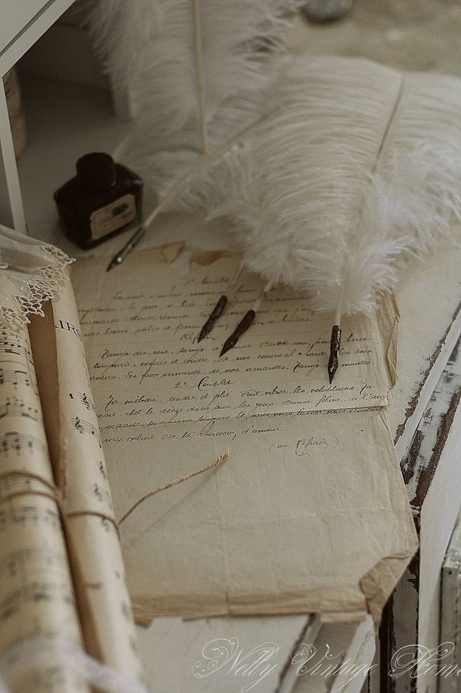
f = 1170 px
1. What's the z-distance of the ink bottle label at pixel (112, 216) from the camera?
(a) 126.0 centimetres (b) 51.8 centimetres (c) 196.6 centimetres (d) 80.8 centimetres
(d) 80.8 centimetres
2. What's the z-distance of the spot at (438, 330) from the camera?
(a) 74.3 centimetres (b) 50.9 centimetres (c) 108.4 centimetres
(a) 74.3 centimetres
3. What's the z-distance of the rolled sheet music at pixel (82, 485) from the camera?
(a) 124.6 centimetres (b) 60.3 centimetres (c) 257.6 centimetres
(b) 60.3 centimetres
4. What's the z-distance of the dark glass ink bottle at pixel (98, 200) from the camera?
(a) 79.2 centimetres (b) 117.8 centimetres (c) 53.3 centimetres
(a) 79.2 centimetres
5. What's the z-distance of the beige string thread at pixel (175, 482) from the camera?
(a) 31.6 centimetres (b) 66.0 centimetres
(b) 66.0 centimetres
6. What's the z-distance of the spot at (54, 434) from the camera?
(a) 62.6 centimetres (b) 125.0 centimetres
(a) 62.6 centimetres
